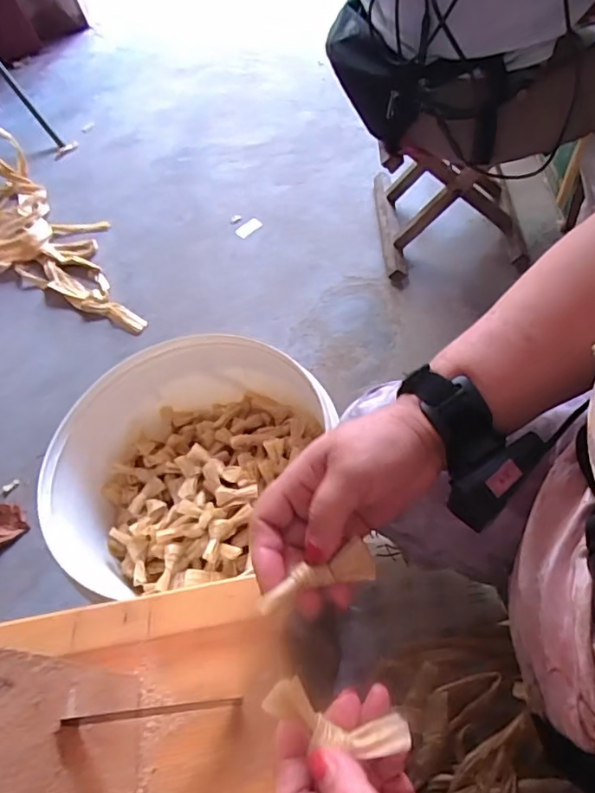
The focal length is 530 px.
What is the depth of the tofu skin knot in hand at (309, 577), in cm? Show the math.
Edge pixels: (258, 603), (375, 565)
Physical size ≈ 7.0 cm
Size in the image = √((375 - 258)² + (603 - 565)²) = 123 px
Distance from the camera = focal length × physical size / size in the image = 530 × 7.0 / 123 = 30.2 cm
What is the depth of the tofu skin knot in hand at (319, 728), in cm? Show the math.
Edge pixels: (265, 697), (410, 748)
Physical size ≈ 7.7 cm
Size in the image = √((410 - 265)² + (748 - 697)²) = 154 px
Distance from the camera = focal length × physical size / size in the image = 530 × 7.7 / 154 = 26.5 cm
